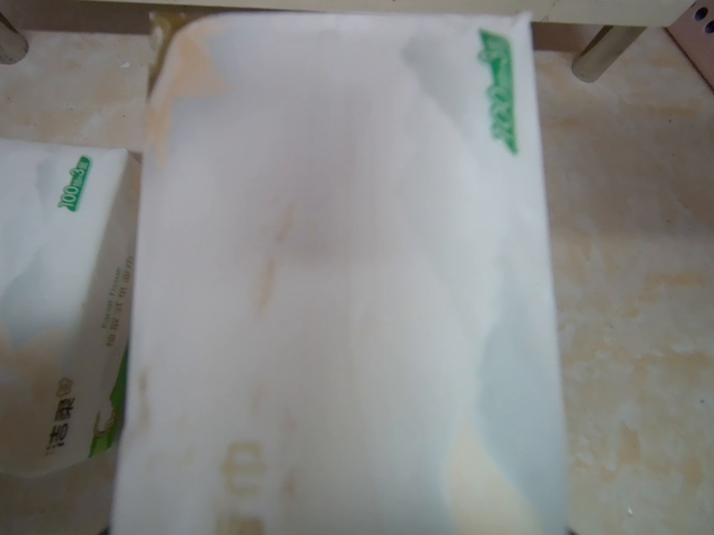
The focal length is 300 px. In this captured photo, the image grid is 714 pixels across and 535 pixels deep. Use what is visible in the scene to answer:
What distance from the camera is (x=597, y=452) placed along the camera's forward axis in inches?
7.35

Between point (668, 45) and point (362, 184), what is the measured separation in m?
0.418

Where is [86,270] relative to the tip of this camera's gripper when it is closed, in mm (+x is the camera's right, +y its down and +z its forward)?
(-111, -48, 27)

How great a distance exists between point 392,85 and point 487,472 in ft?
0.242

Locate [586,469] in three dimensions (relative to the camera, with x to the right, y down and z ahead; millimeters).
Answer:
(130, 108, 183)

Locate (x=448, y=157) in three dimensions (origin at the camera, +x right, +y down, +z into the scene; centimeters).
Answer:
(1.9, -2.2, 6.5)

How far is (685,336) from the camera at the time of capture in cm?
21.7

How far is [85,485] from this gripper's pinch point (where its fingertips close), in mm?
148

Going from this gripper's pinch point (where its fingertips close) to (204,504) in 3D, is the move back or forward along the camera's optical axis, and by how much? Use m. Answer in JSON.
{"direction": "back", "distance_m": 0.046}

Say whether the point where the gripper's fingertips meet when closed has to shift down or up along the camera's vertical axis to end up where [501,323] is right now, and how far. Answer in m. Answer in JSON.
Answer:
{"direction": "up", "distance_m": 0.039}

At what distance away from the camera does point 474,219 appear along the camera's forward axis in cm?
6.3

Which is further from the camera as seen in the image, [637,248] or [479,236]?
[637,248]

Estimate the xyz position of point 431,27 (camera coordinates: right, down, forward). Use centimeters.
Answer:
(1.7, -5.2, 7.0)

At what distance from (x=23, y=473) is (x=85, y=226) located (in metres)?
0.091

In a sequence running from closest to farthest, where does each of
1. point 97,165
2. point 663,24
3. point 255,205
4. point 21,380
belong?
point 255,205
point 21,380
point 97,165
point 663,24

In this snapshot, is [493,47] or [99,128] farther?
[99,128]

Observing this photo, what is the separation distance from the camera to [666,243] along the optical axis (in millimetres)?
237

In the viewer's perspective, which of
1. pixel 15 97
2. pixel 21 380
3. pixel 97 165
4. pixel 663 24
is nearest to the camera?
pixel 21 380

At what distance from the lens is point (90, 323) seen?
123mm

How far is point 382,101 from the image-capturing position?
6.6cm

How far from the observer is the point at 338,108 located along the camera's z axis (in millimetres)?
65

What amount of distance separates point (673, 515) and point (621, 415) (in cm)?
5.1

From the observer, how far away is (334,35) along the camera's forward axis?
0.067 metres

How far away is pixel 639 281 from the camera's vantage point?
22.4 cm

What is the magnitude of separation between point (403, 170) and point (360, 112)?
1.5 cm

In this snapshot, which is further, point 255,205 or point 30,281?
point 30,281

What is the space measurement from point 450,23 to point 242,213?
63mm
